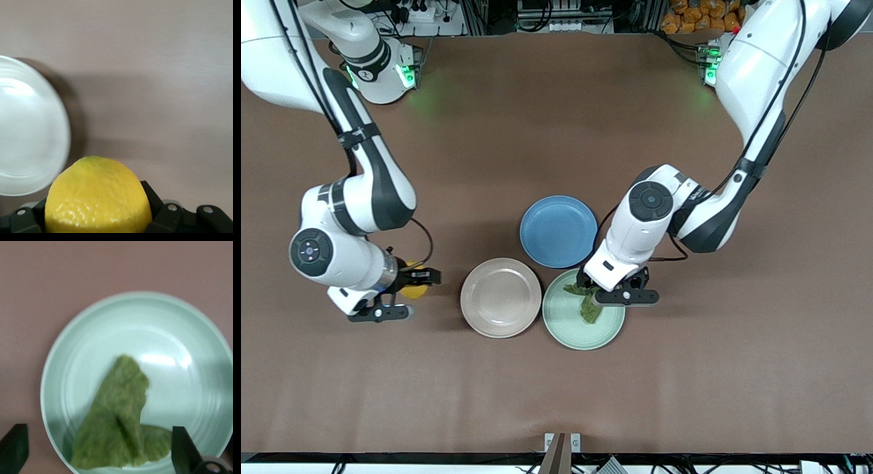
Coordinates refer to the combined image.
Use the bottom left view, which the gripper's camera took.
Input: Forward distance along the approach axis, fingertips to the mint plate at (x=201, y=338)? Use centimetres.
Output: 10.0cm
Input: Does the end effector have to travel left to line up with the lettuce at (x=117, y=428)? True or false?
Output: false
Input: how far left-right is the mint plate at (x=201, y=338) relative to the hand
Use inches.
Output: right: 3.9in
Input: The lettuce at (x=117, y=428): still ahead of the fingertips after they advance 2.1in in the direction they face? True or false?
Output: true
